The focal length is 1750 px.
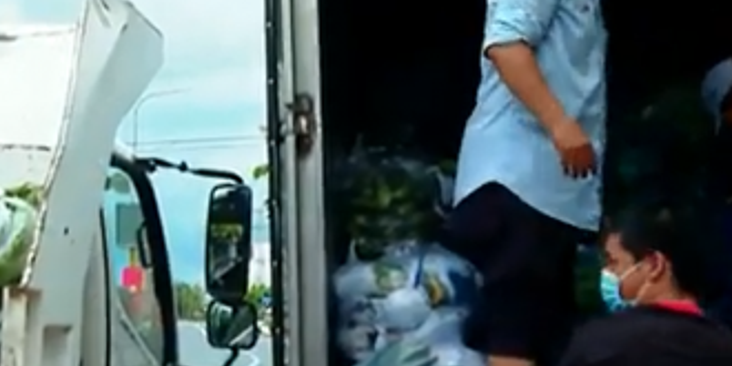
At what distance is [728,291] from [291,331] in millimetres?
1541

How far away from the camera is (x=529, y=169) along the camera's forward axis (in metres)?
4.22

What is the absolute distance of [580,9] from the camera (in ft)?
14.4

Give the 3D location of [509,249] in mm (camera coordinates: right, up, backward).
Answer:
(341, -158, -4215)

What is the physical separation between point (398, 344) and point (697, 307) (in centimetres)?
74

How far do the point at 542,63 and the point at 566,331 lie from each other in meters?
0.66

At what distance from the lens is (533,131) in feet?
13.9

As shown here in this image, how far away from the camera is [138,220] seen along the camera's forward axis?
215 inches

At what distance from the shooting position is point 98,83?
401cm

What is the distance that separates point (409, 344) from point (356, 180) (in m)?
0.86

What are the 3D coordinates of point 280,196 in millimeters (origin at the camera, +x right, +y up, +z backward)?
(-187, -29, -3826)

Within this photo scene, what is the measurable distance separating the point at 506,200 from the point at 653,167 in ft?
4.40

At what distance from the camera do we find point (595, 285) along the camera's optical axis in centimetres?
469

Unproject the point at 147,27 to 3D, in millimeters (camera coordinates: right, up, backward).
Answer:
(-551, 392, -4389)

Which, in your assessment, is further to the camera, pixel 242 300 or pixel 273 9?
pixel 242 300

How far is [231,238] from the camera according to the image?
206 inches

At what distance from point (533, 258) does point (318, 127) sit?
70 cm

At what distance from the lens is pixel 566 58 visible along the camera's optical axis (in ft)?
14.3

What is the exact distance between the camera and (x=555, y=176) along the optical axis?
423 cm

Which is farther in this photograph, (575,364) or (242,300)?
(242,300)
